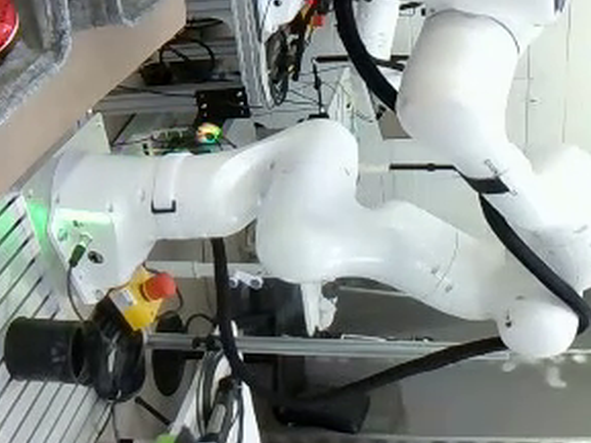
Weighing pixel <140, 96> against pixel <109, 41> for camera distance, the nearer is pixel <109, 41>.
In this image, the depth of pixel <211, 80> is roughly 2207 millimetres.
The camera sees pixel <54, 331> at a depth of 869 millimetres.
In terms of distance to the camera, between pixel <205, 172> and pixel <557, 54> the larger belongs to pixel <557, 54>.
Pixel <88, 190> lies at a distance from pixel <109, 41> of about 215 millimetres.
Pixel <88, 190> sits 947 millimetres from the camera.
